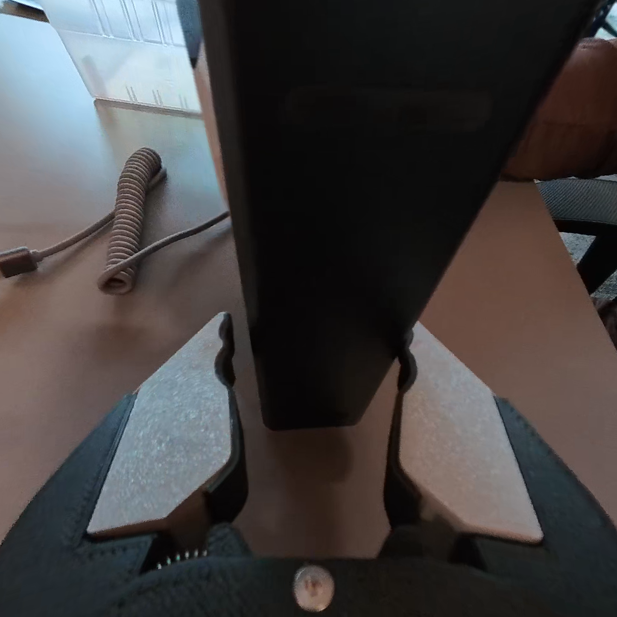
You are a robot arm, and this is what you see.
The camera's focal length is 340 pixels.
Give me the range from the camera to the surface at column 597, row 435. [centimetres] Approximately 17.5 centimetres.
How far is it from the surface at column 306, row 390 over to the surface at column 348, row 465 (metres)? Looks like 0.058 metres.
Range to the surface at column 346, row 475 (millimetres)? The surface at column 346, row 475 sits about 157 millimetres away.
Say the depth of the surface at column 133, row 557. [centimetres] About 5.3 centimetres from the camera.
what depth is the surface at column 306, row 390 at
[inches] 5.1 inches from the camera.
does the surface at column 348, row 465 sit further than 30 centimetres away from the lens No
